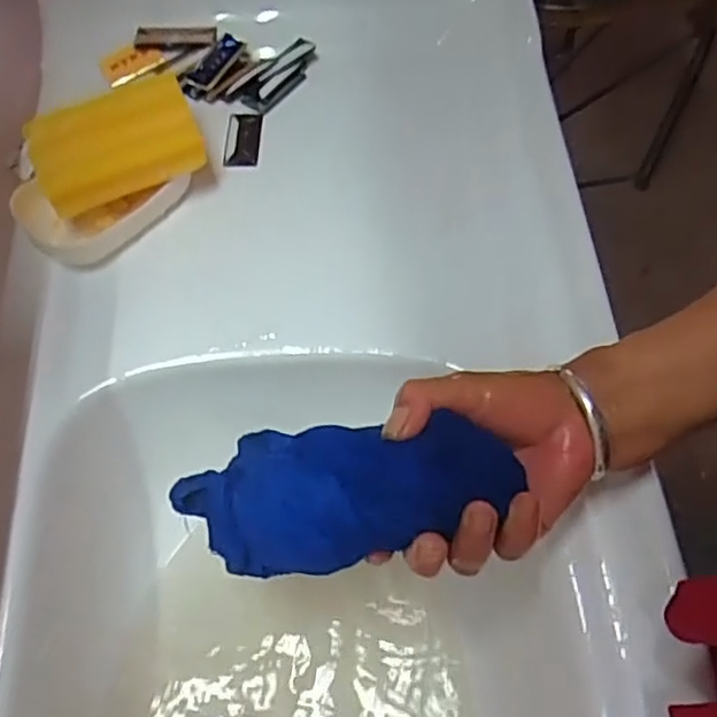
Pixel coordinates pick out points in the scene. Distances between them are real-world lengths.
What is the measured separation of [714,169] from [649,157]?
0.563 feet

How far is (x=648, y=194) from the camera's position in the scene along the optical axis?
1.704 metres

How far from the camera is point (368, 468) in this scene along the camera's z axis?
329 millimetres

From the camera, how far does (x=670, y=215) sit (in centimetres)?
174.6

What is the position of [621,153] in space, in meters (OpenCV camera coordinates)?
(0.576, -0.450, 1.612)

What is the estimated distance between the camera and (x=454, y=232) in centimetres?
59.6

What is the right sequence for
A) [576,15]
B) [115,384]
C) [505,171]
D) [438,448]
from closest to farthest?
1. [438,448]
2. [115,384]
3. [505,171]
4. [576,15]

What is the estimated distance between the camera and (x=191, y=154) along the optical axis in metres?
0.485

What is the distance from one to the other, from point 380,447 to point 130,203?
0.964 feet

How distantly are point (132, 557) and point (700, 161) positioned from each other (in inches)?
62.74

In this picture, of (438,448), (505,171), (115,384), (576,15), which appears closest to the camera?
(438,448)

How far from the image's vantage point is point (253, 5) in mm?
601

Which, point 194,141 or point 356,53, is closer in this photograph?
point 194,141

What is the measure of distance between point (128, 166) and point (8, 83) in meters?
0.193

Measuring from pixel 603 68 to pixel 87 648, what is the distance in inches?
53.70

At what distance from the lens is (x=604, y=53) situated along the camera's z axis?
4.544 feet

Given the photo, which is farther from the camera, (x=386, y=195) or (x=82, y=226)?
(x=386, y=195)

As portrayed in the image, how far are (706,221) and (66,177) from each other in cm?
165.7

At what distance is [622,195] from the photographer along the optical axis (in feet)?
5.603

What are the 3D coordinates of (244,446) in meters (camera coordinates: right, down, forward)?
(-0.059, 0.046, 0.381)

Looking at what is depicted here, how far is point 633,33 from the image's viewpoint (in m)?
1.353

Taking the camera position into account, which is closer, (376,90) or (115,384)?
(115,384)

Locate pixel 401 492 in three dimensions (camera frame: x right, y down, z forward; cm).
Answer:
(1.9, 6.0, 32.9)
